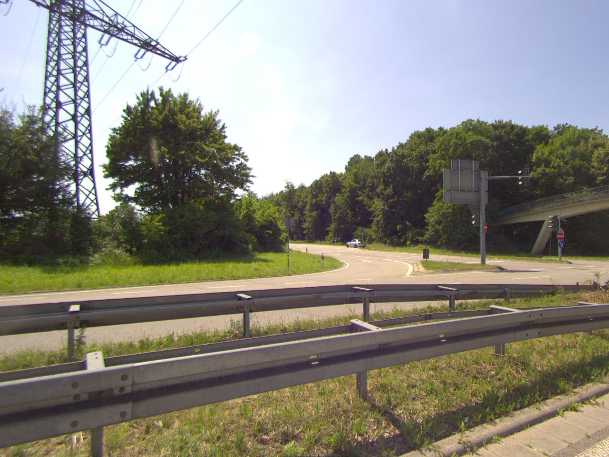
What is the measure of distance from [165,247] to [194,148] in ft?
23.1

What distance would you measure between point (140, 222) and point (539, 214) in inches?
1773

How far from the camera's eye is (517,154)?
176 ft

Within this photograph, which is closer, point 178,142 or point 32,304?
point 32,304

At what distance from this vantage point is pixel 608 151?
48834 mm

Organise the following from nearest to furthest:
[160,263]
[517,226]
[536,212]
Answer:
[160,263]
[536,212]
[517,226]

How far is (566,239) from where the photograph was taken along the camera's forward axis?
150 ft

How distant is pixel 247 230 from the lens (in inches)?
1117

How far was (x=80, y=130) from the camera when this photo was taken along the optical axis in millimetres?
28587

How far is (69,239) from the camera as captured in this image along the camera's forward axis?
20.7 meters

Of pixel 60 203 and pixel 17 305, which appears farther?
pixel 60 203

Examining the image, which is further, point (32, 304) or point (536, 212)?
point (536, 212)

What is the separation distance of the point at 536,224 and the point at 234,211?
142 ft

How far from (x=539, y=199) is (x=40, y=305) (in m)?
55.9

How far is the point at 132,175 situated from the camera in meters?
29.0

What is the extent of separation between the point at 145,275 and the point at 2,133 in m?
11.5

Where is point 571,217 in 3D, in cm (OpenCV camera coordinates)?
(3315, -134, 4516)

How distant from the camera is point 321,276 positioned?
52.8 ft

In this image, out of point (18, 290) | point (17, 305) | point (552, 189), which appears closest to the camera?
point (17, 305)

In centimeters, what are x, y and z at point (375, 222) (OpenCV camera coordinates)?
(1469, -114, 7639)

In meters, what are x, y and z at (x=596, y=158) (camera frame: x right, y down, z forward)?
(41.14, -9.40, 51.10)

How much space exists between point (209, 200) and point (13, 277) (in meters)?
16.2

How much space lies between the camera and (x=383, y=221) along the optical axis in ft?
228
